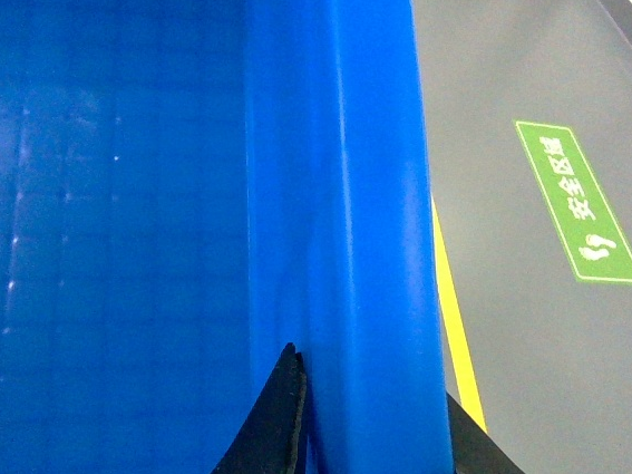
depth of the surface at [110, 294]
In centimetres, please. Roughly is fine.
approximately 21 centimetres
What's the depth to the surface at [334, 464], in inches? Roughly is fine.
approximately 3 inches
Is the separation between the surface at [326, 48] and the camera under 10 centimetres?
yes
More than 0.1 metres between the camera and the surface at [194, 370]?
yes
